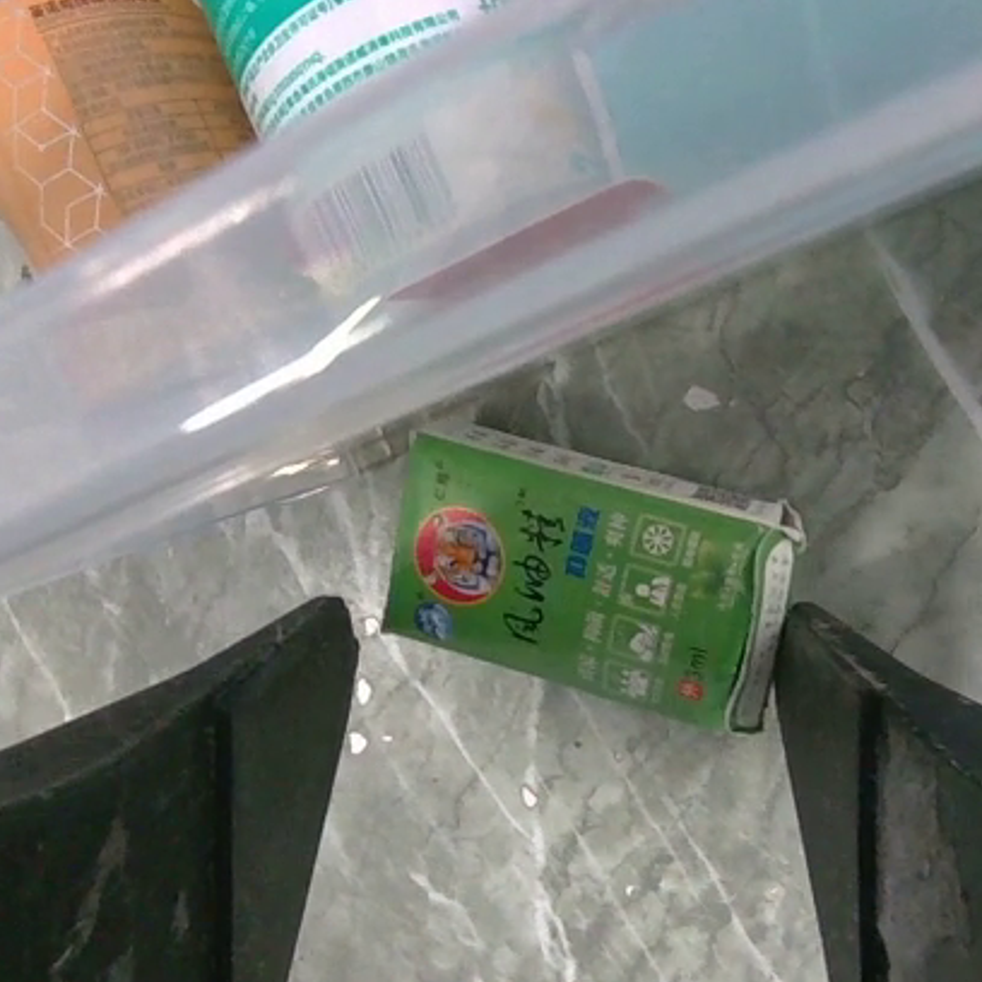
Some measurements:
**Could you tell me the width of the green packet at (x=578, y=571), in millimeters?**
about 33mm

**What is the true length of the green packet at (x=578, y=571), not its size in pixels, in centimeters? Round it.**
about 6cm

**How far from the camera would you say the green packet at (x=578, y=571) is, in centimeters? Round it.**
about 14cm

